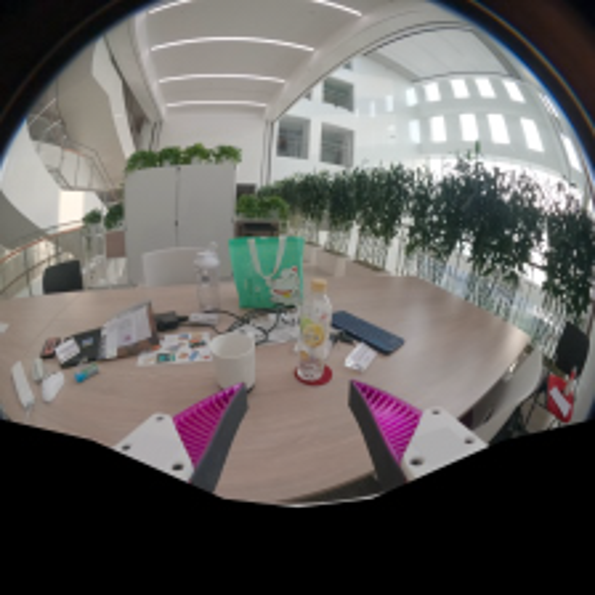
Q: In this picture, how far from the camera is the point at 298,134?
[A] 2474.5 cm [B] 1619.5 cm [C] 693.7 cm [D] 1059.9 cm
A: [C] 693.7 cm
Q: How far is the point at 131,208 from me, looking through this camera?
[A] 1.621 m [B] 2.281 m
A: [B] 2.281 m
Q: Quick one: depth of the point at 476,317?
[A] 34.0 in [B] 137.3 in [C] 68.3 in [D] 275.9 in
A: [A] 34.0 in
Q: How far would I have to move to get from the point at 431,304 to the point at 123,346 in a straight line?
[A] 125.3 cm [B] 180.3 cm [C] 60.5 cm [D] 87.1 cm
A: [A] 125.3 cm
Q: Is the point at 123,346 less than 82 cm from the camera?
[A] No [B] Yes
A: [B] Yes
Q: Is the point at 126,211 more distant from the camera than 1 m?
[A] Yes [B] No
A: [A] Yes
